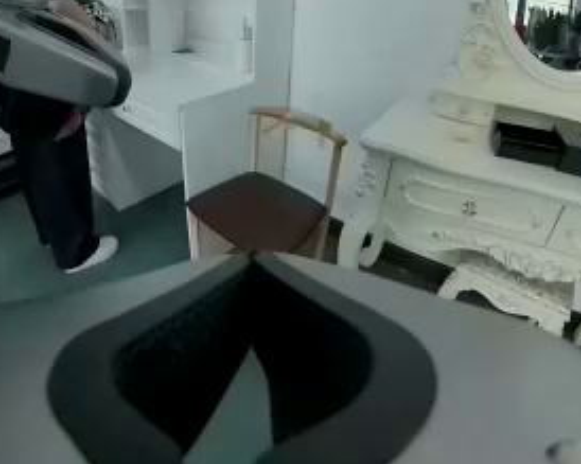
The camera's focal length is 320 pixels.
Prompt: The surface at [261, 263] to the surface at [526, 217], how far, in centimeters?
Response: 83.9 cm

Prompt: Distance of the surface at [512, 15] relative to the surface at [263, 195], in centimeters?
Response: 106.3 cm

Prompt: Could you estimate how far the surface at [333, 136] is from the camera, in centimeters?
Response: 101.9 cm

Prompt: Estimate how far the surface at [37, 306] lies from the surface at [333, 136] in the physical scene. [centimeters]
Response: 102.5 cm

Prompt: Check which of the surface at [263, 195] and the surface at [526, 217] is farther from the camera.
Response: the surface at [263, 195]

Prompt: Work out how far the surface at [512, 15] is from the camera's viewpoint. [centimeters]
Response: 76.9 cm

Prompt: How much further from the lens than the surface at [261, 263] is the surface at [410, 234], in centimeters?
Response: 77.8 cm

